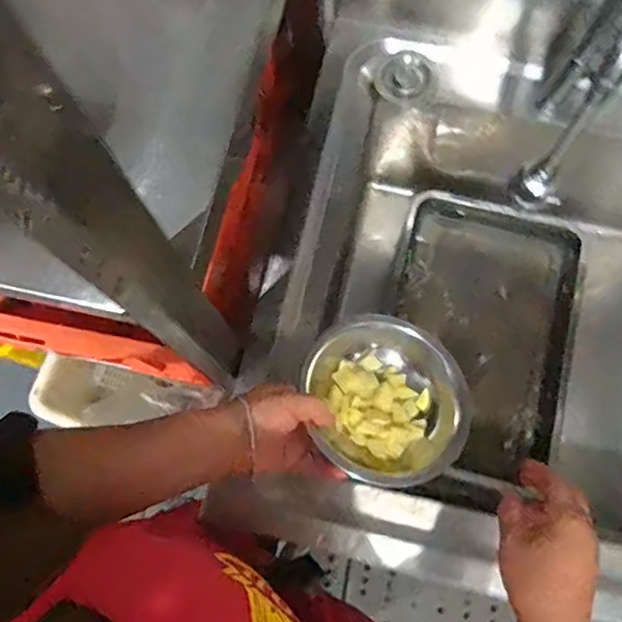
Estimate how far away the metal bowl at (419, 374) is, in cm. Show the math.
Edges: (387, 315), (388, 488)
True span ≈ 17.3 cm
Apparent span = √((388 - 387)² + (488 - 315)²) = 173 px
Focal length ≈ 570 px
Distance from the camera = focal length · true span / apparent span = 570 · 17.3 / 173 = 57.0 cm
